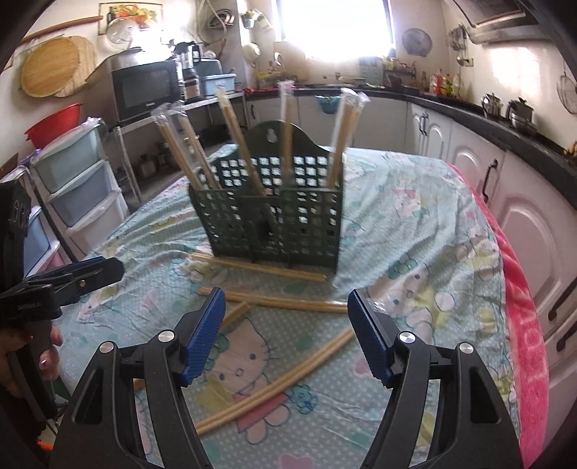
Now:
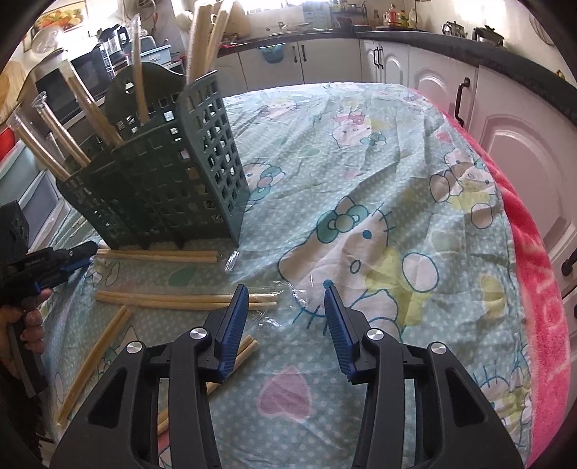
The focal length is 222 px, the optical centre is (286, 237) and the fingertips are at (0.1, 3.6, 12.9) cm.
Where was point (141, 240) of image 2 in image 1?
[255, 255]
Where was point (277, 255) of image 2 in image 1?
[365, 282]
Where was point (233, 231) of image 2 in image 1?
[337, 263]
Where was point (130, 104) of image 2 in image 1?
[266, 149]
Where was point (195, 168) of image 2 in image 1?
[335, 220]
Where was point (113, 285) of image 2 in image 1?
[221, 285]
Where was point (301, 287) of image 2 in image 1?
[381, 302]
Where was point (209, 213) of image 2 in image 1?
[326, 248]
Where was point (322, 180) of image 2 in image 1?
[389, 239]
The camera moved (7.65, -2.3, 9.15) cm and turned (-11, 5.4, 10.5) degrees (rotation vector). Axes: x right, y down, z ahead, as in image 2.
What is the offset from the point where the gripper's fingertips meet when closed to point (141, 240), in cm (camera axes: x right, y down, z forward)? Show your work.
Same point in image 1: (255, 255)
Lens distortion: too large to triangulate
Depth by eye ≈ 18.8 cm
Right of the camera ≈ -14.5 cm
Down from the camera ≈ 0.3 cm
Offset = (right, down, depth) − fingertips = (-14.5, 0.3, 18.8) − (0.1, 3.6, 12.9) = (-14.6, -3.3, 5.9) cm
If I closed now, would that point be between the fingertips? no
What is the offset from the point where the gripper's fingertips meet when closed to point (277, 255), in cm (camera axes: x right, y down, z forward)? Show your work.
Same point in image 1: (365, 282)
Lens distortion: too large to triangulate
Depth by eye ≈ 15.6 cm
Right of the camera = (x − centre x) × depth ÷ focal length = (277 − 286) × 15.6 ÷ 222 = -0.6 cm
Down from the camera = (y − centre y) × depth ÷ focal length = (255 − 237) × 15.6 ÷ 222 = 1.3 cm
Offset = (right, down, depth) − fingertips = (-0.6, 1.3, 15.6) − (0.1, 3.6, 12.9) = (-0.7, -2.3, 2.7) cm
If I closed now, would that point be between the fingertips? no
